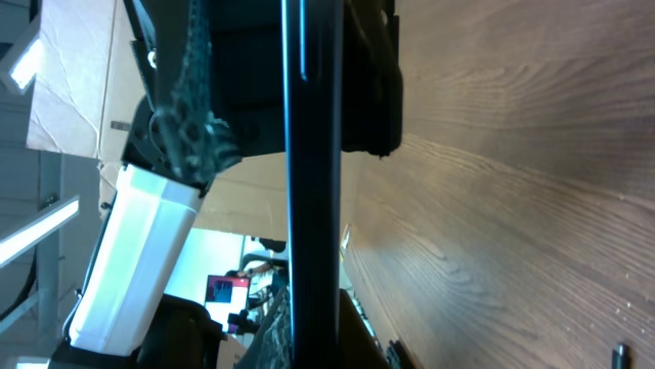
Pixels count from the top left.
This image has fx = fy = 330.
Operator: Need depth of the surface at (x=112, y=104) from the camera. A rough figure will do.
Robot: About 775 mm
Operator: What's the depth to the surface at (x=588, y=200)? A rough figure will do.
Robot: About 312 mm
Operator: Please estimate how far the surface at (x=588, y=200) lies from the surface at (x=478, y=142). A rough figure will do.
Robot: About 186 mm
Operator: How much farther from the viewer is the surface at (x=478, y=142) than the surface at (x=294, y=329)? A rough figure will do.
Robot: About 416 mm
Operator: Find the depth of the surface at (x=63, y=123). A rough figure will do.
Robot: About 762 mm
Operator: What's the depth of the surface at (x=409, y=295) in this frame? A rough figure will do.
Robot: About 606 mm
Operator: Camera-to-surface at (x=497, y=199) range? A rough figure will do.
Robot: About 426 mm
